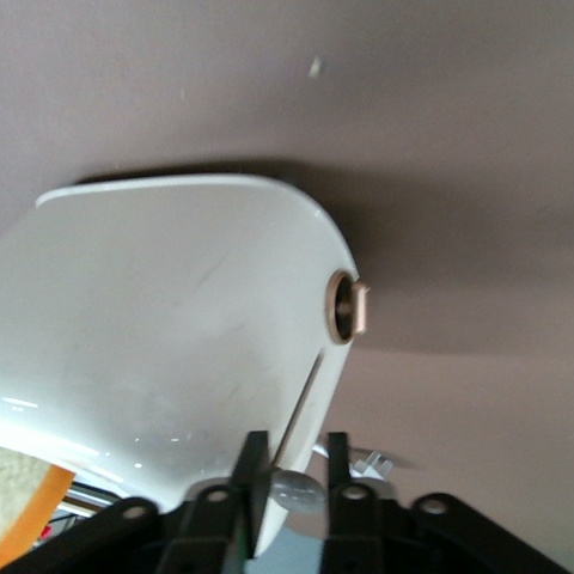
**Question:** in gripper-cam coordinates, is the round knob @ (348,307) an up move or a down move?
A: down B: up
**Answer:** B

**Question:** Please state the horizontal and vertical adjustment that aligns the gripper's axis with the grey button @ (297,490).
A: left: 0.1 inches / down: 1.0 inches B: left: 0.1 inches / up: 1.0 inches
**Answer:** A

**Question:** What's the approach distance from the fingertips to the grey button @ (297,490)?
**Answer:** 0.6 inches

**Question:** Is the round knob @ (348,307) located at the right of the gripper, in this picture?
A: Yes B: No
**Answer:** A

